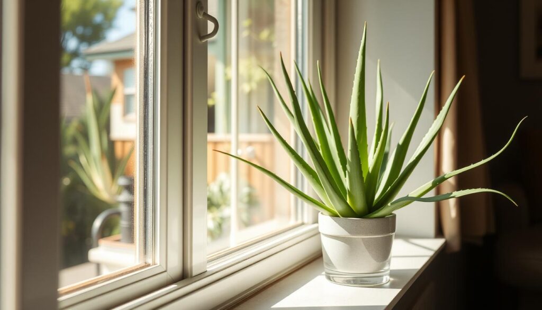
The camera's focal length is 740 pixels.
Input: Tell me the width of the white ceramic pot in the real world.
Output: 0.12 m.
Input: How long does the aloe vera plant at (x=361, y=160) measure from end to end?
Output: 0.51 m.
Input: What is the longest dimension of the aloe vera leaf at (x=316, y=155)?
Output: 0.28 m.
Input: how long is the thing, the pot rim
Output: 0.13 m.
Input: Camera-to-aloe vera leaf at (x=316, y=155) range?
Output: 1.21 m.
